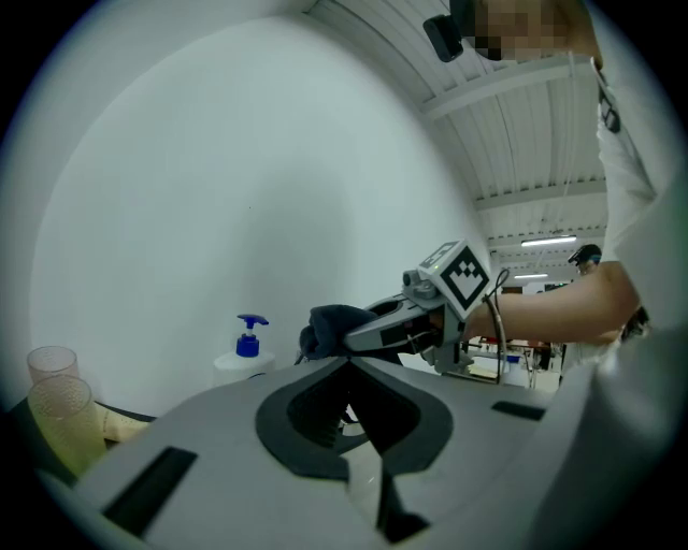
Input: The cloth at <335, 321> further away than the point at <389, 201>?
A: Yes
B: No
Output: B
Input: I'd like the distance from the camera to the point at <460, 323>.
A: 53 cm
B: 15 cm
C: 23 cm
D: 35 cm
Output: B
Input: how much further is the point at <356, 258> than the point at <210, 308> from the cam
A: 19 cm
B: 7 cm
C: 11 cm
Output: A
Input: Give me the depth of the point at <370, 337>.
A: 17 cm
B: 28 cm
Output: A
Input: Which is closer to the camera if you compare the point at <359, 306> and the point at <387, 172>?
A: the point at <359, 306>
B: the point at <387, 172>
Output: A
